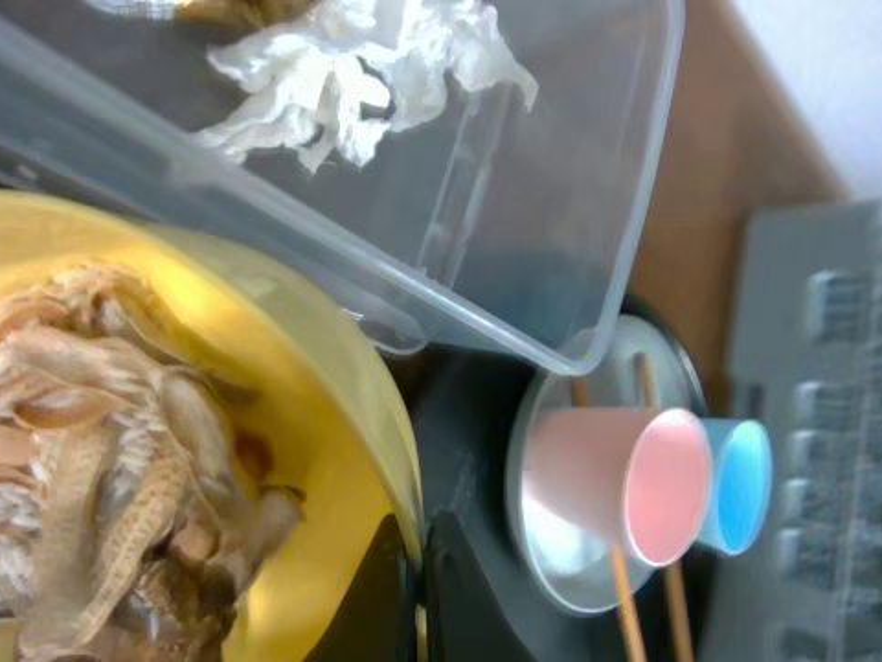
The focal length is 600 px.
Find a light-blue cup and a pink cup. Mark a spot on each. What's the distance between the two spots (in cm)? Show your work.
Light-blue cup: at (741, 444), depth ≈ 35.3 cm
Pink cup: at (618, 460), depth ≈ 27.7 cm
Difference in the image plane ≈ 9.9 cm
Depth difference = 35.3 - 27.7 = 7.6 cm
Distance = sqrt(difference in the image plane^2 + depth difference^2) = sqrt(9.9^2 + 7.6^2) = 12.5 cm
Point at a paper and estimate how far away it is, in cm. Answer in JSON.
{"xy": [300, 65], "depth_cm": 21.9}
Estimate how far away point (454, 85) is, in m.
0.311
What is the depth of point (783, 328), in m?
0.516
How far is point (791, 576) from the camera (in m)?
0.459
